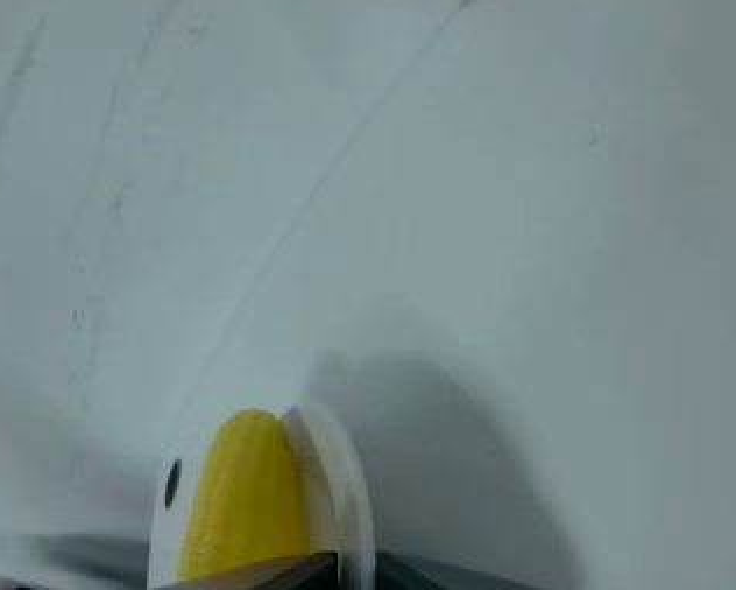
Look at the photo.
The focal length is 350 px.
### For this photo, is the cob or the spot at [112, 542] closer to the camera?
The cob

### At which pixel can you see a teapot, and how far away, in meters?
Not visible

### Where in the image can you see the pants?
Not in the image

